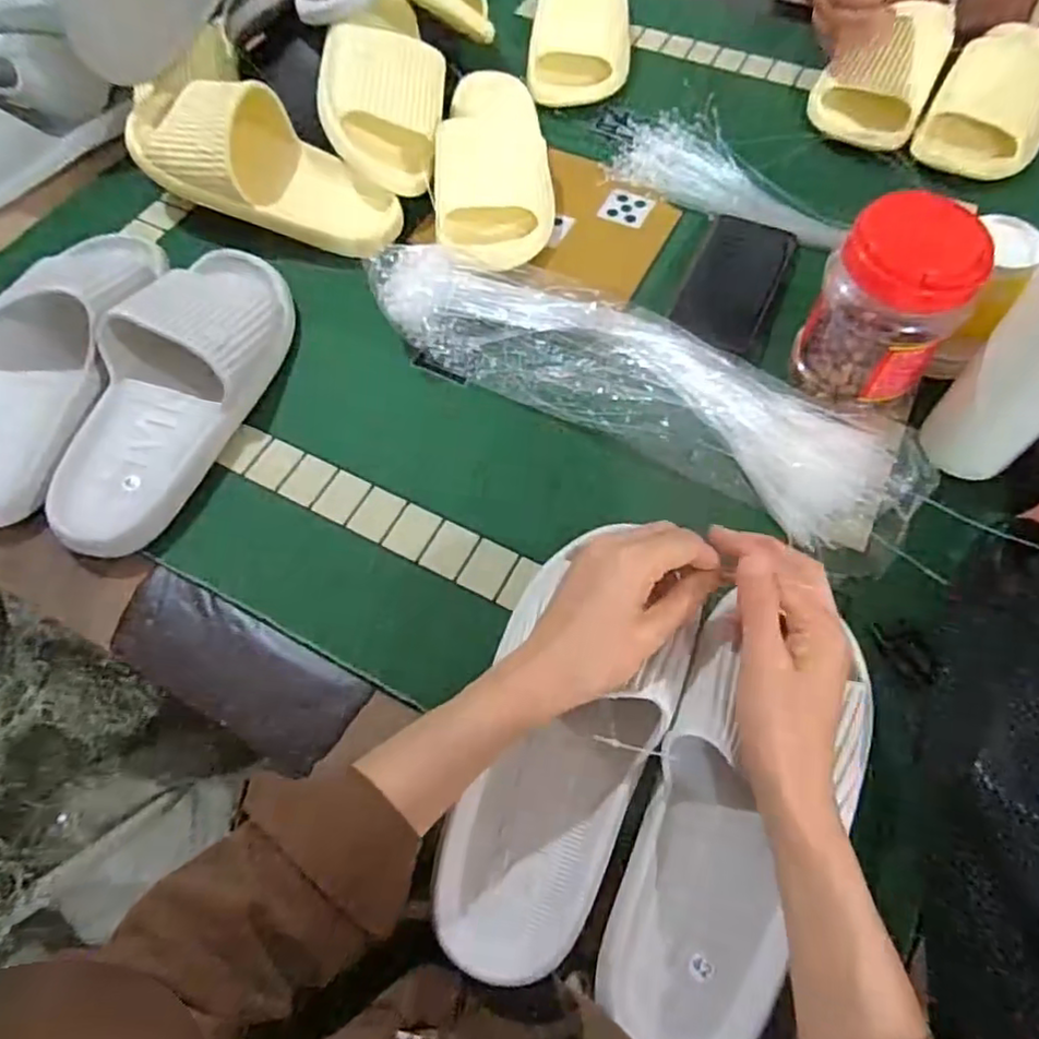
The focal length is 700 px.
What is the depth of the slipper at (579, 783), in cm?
39.7
